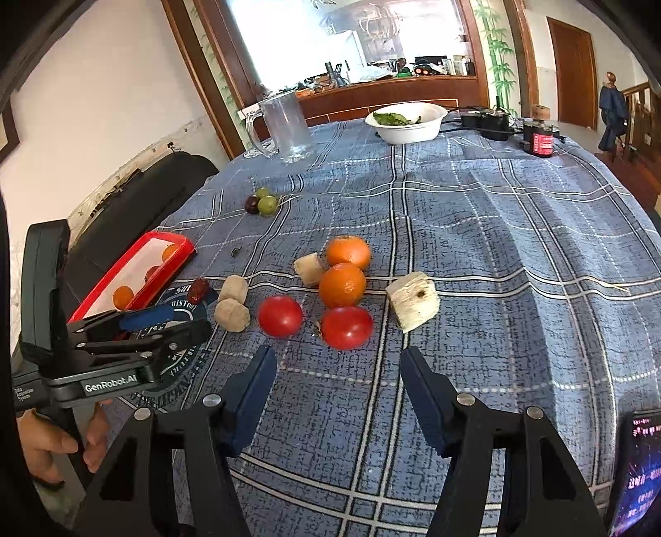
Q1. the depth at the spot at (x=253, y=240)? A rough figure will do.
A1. About 30 cm.

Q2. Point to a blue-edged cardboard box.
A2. Not in view.

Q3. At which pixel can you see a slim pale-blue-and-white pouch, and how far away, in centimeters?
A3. Not in frame.

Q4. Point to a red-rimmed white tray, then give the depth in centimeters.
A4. (x=165, y=239), 37 cm

